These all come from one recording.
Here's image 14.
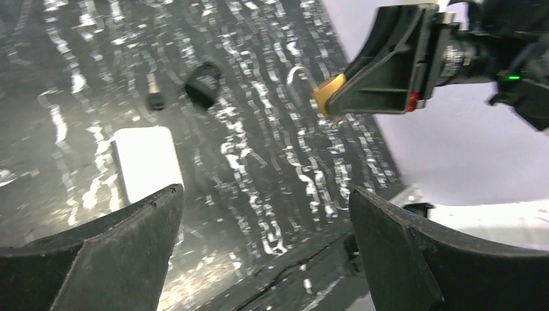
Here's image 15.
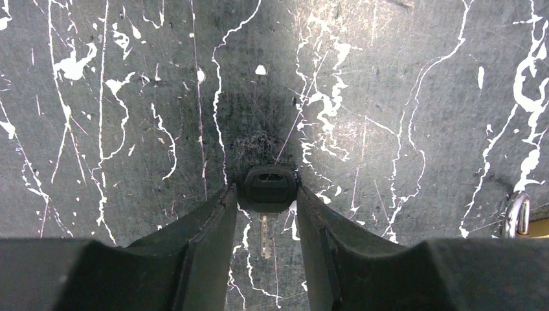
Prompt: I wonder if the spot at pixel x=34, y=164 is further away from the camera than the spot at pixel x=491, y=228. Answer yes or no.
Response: No.

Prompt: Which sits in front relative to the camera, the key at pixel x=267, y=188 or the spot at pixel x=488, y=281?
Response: The spot at pixel x=488, y=281.

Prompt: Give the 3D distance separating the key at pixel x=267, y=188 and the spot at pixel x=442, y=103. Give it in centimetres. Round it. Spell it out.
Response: Nine centimetres.

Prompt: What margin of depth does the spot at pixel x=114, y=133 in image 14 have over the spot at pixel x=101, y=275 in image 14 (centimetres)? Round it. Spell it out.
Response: Thirty-one centimetres.

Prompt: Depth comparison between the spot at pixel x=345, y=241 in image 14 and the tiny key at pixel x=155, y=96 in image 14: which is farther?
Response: The spot at pixel x=345, y=241 in image 14.

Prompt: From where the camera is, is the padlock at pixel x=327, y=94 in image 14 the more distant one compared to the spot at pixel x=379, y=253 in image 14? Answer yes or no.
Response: Yes.

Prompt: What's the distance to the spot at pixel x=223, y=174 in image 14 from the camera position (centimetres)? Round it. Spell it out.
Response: Forty-seven centimetres.

